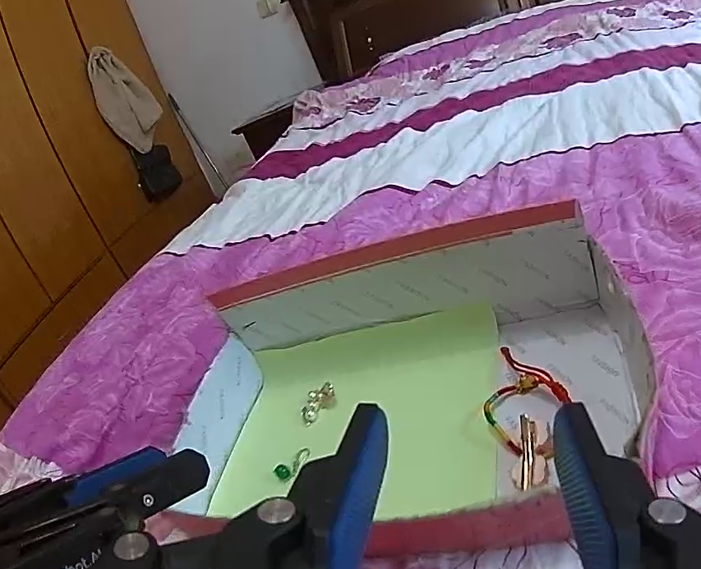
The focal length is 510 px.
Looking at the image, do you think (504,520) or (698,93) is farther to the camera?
(698,93)

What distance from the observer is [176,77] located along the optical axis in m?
2.33

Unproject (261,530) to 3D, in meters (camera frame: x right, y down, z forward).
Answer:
(-0.016, 0.039, 0.073)

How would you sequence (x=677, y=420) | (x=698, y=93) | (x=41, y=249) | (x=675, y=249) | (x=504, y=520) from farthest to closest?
(x=41, y=249) > (x=698, y=93) > (x=675, y=249) > (x=677, y=420) > (x=504, y=520)

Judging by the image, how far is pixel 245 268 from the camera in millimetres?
634

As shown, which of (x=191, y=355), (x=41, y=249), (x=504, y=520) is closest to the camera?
(x=504, y=520)

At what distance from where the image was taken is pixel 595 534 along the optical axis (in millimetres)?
69

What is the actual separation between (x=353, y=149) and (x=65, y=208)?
1.54 m

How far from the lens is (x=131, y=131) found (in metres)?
2.14

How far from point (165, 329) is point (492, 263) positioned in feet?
1.35

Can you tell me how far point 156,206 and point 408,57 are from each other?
143.2 centimetres

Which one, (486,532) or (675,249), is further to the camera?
(675,249)

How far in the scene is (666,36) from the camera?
81.3cm

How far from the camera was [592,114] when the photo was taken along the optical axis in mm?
583

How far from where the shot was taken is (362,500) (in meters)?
0.09

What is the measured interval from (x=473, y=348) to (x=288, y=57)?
6.893 feet

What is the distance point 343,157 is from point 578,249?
0.69 metres

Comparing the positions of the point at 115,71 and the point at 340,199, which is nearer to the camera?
the point at 340,199

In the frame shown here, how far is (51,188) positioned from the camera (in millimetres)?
1807

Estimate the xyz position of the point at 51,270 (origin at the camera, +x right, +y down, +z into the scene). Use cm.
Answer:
(-123.3, -5.8, 179.2)

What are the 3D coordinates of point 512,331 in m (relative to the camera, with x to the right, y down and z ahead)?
(0.104, 0.031, 0.315)

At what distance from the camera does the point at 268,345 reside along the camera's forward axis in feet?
1.28

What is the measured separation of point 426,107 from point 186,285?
0.61m
